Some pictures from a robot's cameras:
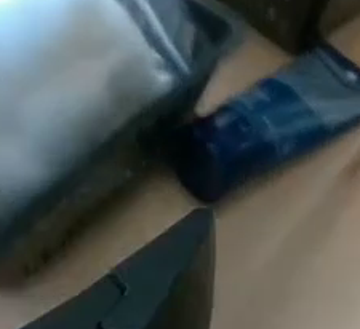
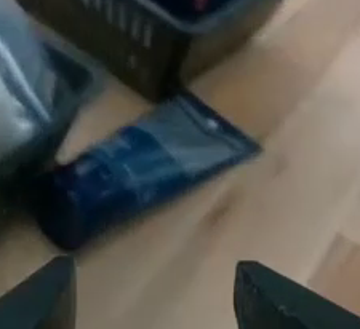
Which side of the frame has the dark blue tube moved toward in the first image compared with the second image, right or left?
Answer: Right.
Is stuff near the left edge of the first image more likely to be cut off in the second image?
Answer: Yes.
